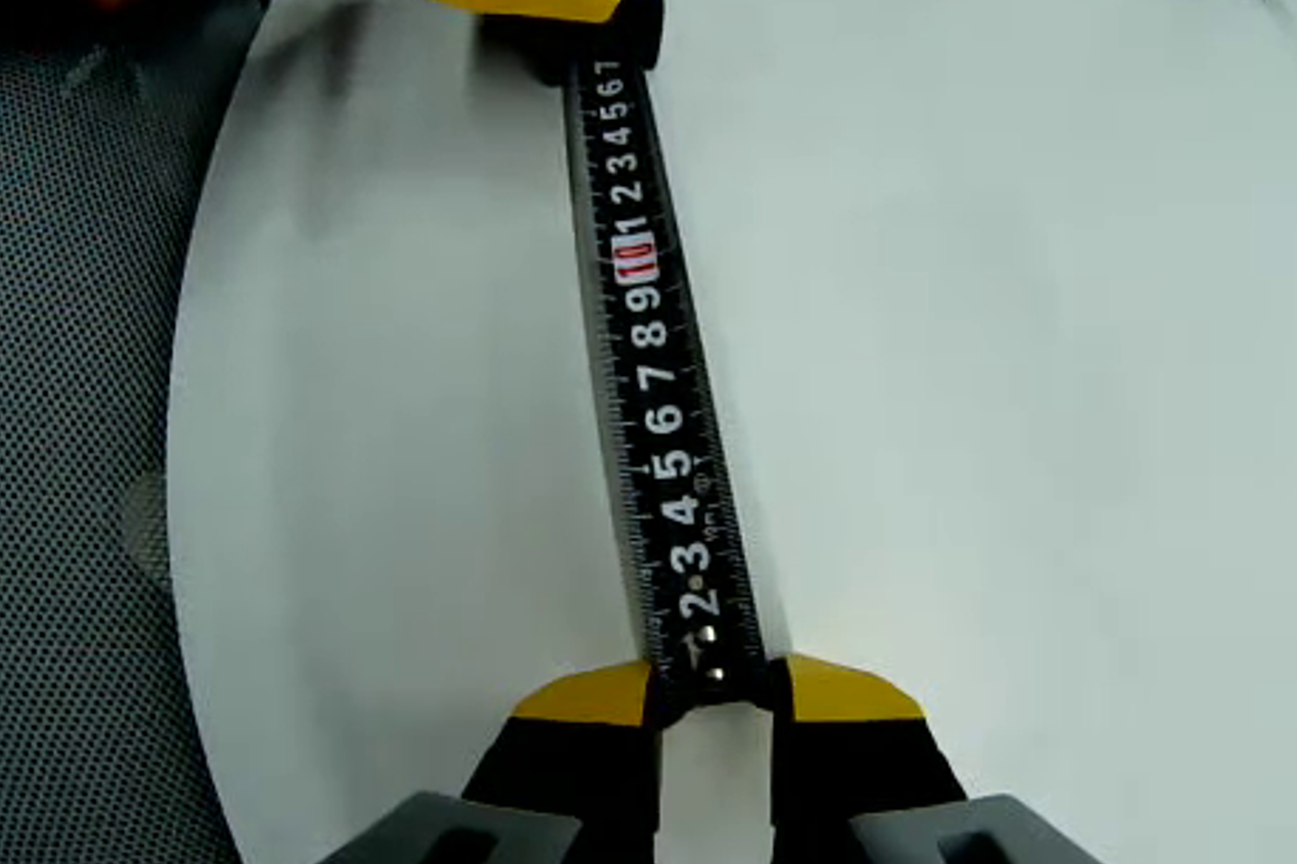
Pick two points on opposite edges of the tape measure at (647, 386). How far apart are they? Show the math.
Real span ≈ 2.3 cm
Edges: (599, 397), (705, 375)
Span in pixels = √((705 − 599)² + (397 − 375)²) = 108 px
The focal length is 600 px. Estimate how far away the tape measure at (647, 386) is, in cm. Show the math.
Distance = focal length × real span / span in pixels = 600 × 2.3 / 108 = 12.8 cm
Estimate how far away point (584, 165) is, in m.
0.143
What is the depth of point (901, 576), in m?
0.132
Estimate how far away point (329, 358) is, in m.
0.147
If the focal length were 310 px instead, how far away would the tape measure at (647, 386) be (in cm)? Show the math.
Distance = focal length × real span / span in pixels = 310 × 2.3 / 108 = 6.6 cm
